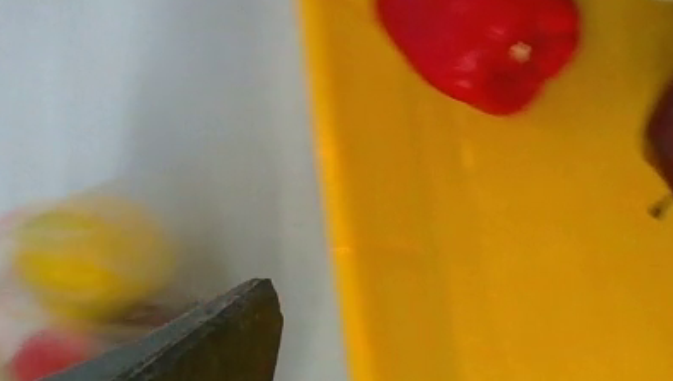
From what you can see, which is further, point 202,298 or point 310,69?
point 202,298

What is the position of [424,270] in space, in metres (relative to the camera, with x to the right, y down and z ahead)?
(0.042, 0.038, 0.350)

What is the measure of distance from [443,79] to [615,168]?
87 millimetres

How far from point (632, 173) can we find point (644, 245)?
0.108ft

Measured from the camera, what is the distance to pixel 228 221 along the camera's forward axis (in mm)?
439

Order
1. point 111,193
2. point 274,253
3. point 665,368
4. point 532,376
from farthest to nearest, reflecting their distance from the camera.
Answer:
point 111,193 > point 274,253 > point 532,376 > point 665,368

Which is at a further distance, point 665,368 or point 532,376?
point 532,376

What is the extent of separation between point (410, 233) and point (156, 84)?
215 millimetres

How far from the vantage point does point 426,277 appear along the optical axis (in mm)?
350

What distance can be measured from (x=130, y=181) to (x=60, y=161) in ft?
0.213

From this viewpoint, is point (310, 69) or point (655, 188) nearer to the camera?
point (655, 188)

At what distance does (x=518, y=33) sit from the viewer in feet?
0.968

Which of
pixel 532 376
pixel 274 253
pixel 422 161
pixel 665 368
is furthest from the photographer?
pixel 274 253

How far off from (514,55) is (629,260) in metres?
0.103

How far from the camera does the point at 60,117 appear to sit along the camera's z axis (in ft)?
1.736

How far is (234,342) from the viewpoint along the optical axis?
13.0 centimetres

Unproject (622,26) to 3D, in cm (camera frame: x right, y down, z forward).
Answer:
(13.1, -7.6, 32.2)

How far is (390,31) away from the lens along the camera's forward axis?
34.0 cm

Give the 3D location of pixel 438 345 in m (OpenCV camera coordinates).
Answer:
(0.048, 0.073, 0.340)

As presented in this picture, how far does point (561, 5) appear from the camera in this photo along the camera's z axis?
29.6 cm

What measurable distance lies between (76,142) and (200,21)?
11.8cm

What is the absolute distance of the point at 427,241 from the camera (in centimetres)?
35.8

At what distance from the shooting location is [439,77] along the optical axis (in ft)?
1.035
